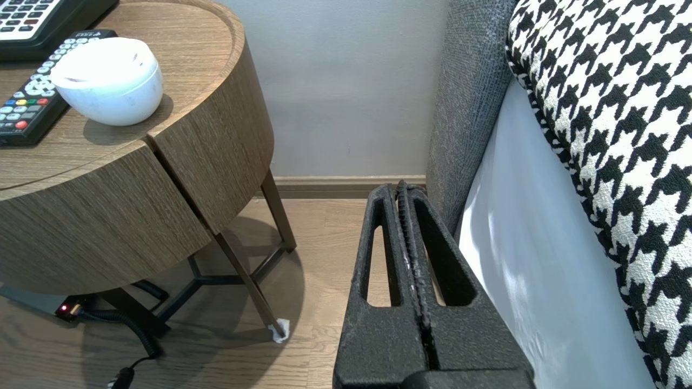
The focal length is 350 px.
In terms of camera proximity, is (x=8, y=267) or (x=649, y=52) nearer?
(x=649, y=52)

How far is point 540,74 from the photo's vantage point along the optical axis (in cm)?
23.0

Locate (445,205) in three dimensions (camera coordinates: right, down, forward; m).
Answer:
(0.159, 0.016, 0.566)

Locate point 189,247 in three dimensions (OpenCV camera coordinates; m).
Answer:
(-0.179, 0.059, 0.392)

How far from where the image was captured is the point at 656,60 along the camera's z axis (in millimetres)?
157

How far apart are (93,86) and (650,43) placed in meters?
0.360

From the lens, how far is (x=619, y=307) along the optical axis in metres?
0.219

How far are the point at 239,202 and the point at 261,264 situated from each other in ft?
1.294

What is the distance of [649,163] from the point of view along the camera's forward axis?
15.7cm

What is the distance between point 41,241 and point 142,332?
0.487 m

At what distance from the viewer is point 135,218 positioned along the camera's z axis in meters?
0.326

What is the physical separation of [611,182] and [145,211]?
1.189 ft

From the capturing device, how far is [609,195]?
178mm

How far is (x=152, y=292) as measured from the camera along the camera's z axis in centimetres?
78.1

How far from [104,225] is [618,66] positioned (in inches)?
15.48

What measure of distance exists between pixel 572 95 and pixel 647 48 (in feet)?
0.142

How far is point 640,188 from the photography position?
0.529ft

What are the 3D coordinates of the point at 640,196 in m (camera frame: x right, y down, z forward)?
(0.137, 0.000, 0.161)

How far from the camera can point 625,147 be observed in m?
0.169
